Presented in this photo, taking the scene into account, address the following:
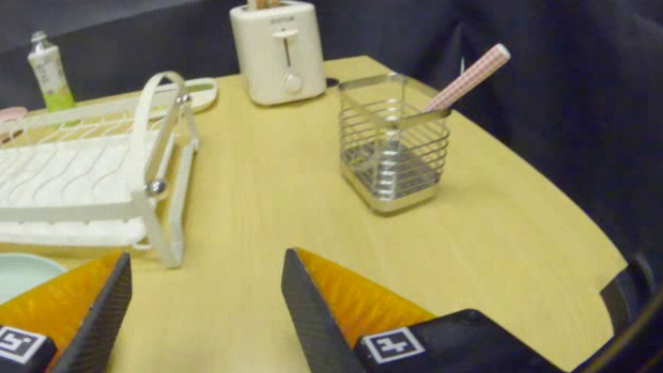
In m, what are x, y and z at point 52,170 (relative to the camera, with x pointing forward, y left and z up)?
(0.357, 0.371, 0.009)

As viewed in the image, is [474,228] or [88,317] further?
[474,228]

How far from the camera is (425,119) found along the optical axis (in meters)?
0.266

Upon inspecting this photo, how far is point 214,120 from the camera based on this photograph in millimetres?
512

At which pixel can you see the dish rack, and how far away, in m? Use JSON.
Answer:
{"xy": [54, 173], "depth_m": 0.352}

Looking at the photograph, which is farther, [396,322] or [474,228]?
[474,228]

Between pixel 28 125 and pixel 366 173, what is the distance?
46.3cm

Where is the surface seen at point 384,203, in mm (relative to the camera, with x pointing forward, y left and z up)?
(307, -48, -19)

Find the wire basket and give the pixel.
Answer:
(390, 141)

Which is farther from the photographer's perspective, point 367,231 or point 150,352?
point 367,231

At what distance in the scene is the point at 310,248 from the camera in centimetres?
28.5

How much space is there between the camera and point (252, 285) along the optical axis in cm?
24.7

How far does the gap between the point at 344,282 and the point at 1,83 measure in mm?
1021

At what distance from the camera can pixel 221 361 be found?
0.185 meters

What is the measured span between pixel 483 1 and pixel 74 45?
3.555ft

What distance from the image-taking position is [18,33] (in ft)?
1.661

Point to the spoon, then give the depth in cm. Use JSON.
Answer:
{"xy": [471, 77], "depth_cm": 25.1}

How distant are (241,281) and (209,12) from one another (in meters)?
0.719

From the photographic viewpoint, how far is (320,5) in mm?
742

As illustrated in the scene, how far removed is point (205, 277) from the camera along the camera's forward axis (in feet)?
0.822
